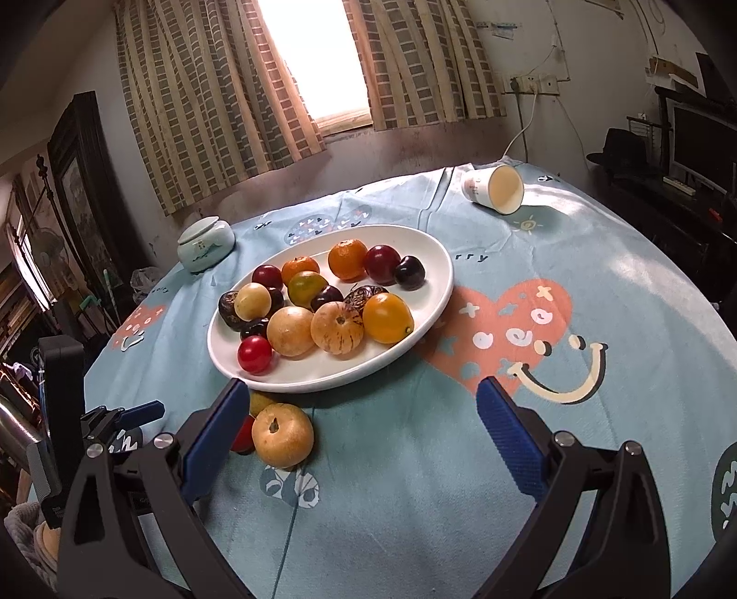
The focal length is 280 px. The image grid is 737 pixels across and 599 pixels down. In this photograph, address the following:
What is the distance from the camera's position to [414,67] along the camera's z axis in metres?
0.65

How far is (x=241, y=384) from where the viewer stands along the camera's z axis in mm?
103

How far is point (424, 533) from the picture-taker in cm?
11.1

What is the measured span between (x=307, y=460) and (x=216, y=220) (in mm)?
542

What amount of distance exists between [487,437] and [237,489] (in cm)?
17.4

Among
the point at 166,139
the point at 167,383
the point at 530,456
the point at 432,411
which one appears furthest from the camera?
the point at 166,139

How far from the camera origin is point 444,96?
68.6cm

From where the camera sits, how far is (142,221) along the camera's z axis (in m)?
1.23

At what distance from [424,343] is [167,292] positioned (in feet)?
1.79

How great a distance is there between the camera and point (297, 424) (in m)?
0.16

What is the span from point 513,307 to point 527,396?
89 mm

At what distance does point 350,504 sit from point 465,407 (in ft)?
0.31

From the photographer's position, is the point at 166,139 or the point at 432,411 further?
the point at 166,139

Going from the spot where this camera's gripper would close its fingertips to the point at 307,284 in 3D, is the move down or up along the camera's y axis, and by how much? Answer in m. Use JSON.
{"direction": "up", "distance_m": 0.053}

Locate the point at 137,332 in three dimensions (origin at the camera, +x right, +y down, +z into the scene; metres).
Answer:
(-0.419, 0.058, 0.396)

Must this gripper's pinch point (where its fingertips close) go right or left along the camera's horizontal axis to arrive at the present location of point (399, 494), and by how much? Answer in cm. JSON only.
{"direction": "right", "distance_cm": 1.9}

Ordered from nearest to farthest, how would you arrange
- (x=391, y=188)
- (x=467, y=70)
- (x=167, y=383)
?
(x=167, y=383), (x=391, y=188), (x=467, y=70)

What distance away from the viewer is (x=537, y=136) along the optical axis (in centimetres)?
82.0

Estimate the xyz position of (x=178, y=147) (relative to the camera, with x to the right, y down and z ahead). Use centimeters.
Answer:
(-81.7, -67.5, 90.9)

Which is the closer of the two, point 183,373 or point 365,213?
point 183,373

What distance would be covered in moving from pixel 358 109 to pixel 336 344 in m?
1.02

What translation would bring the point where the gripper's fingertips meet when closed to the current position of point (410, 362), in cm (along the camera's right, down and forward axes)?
(3.4, 1.1, 8.3)

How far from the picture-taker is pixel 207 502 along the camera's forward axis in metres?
0.15

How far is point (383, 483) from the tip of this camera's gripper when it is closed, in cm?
7.4

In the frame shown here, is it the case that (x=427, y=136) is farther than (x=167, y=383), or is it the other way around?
(x=427, y=136)

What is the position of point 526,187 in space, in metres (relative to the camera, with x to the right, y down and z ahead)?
(0.276, -0.194, 0.400)

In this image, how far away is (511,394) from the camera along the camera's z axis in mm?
162
